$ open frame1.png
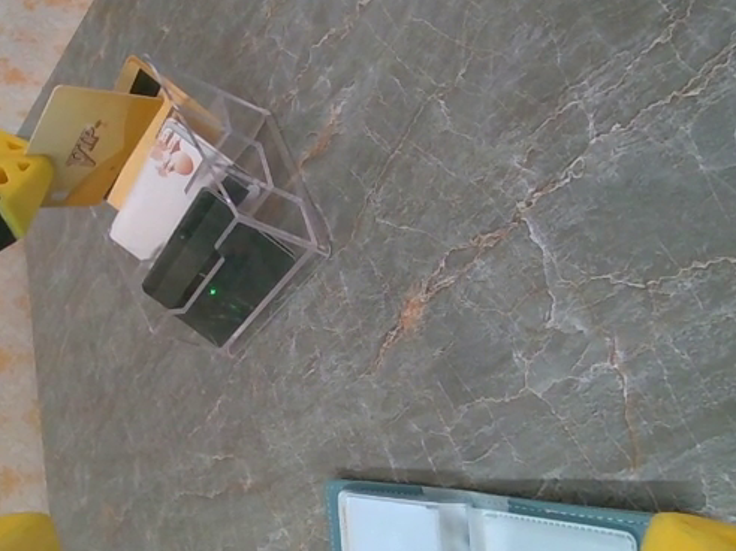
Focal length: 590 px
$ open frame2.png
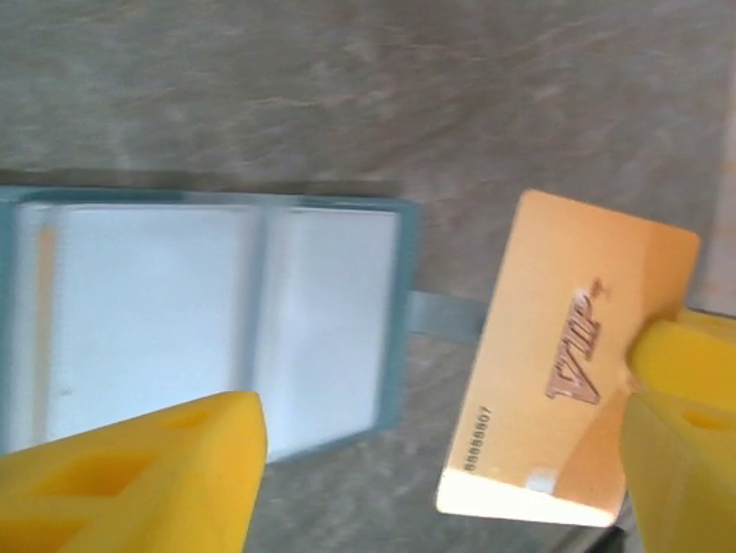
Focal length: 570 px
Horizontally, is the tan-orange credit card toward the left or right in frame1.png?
Left.

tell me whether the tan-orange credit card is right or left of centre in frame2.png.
Right.

